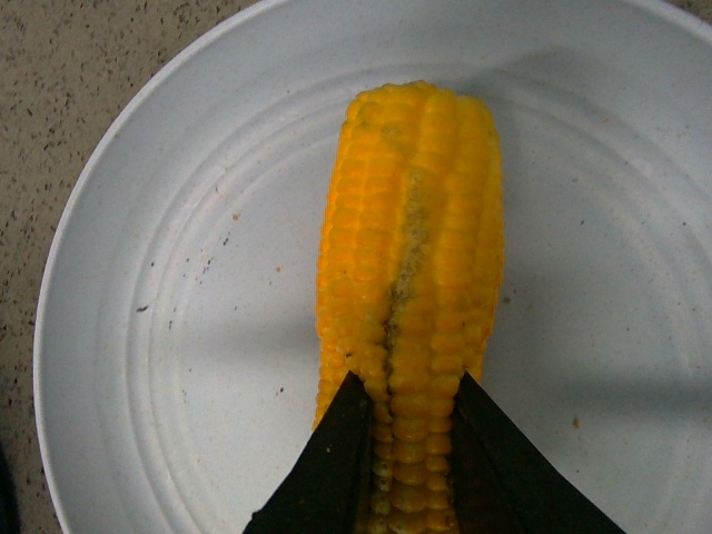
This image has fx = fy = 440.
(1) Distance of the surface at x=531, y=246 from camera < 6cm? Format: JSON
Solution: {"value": false}
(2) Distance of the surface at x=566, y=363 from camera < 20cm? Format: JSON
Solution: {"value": true}
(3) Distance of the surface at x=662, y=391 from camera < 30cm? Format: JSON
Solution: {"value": true}
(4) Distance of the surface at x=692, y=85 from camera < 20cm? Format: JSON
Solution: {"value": true}
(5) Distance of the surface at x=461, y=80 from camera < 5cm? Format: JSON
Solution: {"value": false}
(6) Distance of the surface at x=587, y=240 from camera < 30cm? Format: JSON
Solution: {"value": true}
